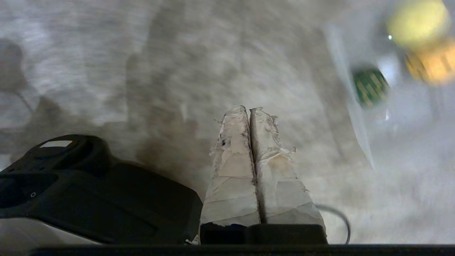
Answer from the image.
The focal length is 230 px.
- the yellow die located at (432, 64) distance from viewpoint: 38.6cm
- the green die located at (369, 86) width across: 5.5cm
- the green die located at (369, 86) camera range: 40.9cm
